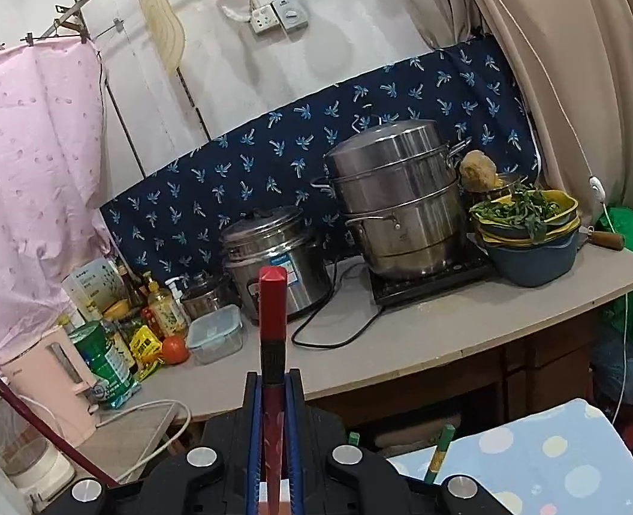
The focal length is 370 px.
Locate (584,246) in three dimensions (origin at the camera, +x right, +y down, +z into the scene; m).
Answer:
(0.650, -0.042, 0.728)

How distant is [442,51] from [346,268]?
751 millimetres

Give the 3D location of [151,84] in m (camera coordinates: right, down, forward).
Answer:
(-0.567, -0.636, 1.140)

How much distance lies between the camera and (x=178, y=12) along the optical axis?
3.460 ft

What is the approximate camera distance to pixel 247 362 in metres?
0.81

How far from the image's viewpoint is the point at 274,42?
3.574 ft

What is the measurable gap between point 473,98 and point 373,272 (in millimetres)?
606

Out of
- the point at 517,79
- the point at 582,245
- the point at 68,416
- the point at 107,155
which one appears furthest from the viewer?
the point at 107,155

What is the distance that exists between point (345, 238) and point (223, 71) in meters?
0.70

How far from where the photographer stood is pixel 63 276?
990 mm

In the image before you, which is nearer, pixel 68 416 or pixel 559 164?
pixel 68 416

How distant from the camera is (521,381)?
0.75 metres

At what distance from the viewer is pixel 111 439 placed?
1.970 feet

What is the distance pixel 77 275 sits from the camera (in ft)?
3.32

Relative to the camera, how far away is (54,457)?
1.693 ft

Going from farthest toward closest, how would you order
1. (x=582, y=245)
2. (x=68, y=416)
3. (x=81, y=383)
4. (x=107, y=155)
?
(x=107, y=155) > (x=582, y=245) > (x=81, y=383) > (x=68, y=416)

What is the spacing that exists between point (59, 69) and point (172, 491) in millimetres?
1401

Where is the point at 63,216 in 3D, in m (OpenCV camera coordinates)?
(-0.788, -0.149, 0.974)

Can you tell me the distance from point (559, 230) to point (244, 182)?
34.62 inches

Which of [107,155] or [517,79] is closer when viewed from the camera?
[517,79]

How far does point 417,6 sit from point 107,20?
111.7cm

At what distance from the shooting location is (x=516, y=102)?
90.7cm

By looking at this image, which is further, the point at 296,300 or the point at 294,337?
the point at 296,300
